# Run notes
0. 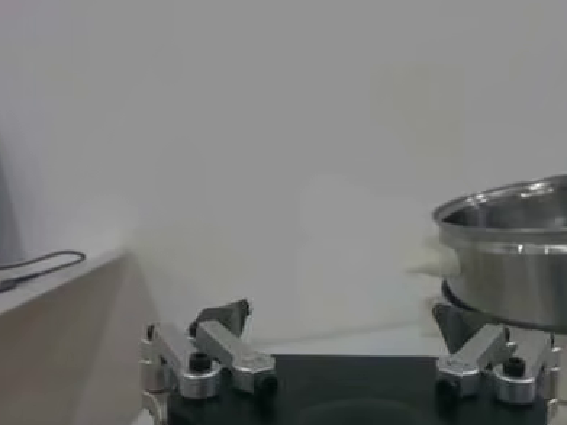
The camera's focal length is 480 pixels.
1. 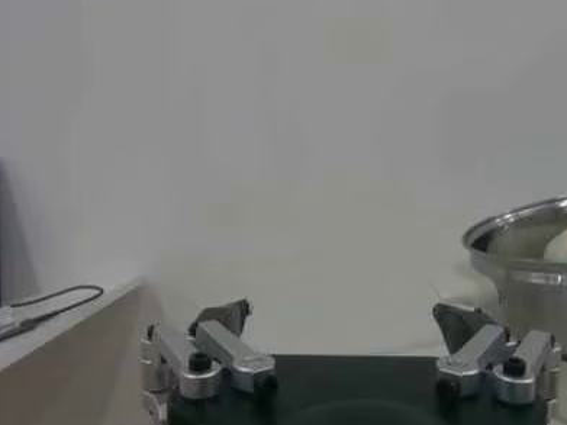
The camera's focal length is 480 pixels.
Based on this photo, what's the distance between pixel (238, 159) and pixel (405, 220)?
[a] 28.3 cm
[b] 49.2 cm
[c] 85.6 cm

a

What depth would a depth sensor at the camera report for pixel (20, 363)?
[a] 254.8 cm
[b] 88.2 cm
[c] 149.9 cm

b

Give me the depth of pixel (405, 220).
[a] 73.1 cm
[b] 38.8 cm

a

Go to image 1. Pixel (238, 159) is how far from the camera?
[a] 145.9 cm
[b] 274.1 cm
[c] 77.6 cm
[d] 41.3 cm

c

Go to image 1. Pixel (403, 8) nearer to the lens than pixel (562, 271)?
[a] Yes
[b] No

b

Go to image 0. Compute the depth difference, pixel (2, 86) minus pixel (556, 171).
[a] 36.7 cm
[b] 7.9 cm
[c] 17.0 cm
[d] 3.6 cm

c

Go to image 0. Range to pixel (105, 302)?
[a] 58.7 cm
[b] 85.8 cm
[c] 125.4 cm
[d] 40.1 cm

b

